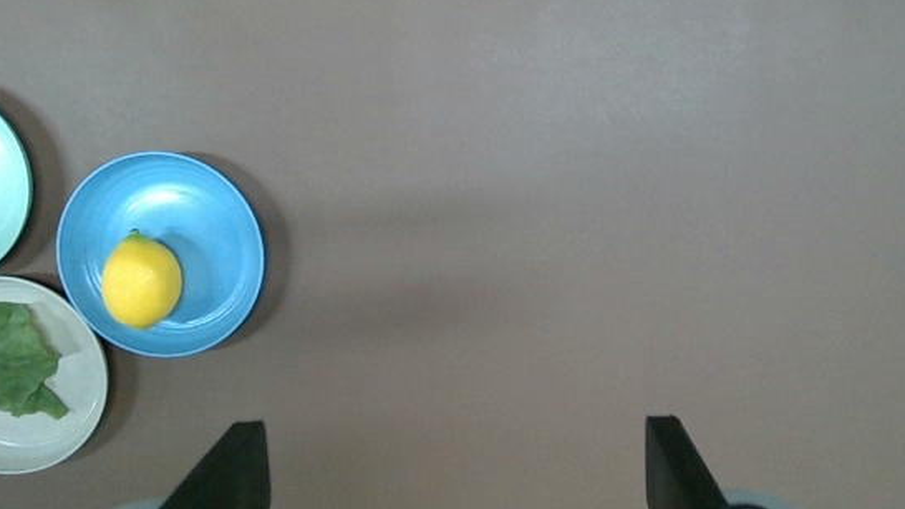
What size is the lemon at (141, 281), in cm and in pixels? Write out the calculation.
Actual size: about 7.5 cm
Opposite edges: (122, 321), (161, 244)
Size in the image = sqrt((161 - 122)^2 + (321 - 244)^2) = 86 px
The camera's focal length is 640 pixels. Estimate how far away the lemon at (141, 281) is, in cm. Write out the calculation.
Depth = focal length * actual size / size in the image = 640 * 7.5 / 86 = 55.8 cm
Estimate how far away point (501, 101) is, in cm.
60.8
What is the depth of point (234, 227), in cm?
61.9
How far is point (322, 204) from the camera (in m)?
0.622
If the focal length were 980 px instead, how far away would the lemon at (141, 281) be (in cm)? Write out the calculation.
Depth = focal length * actual size / size in the image = 980 * 7.5 / 86 = 85.5 cm
